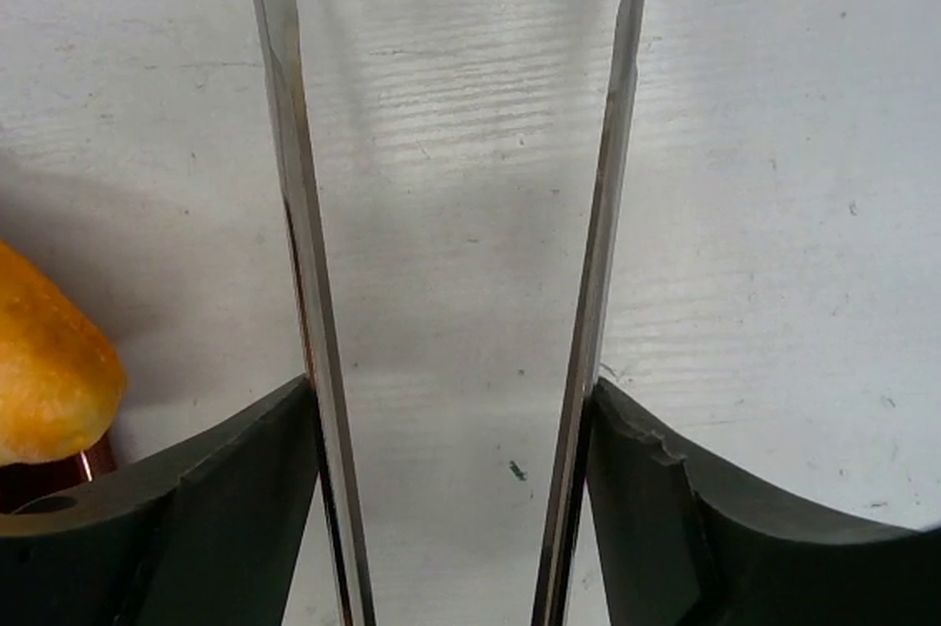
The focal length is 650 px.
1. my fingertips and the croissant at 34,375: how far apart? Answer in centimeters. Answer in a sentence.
From the fingertips, the distance to the croissant at 34,375 comes to 9.0 centimeters.
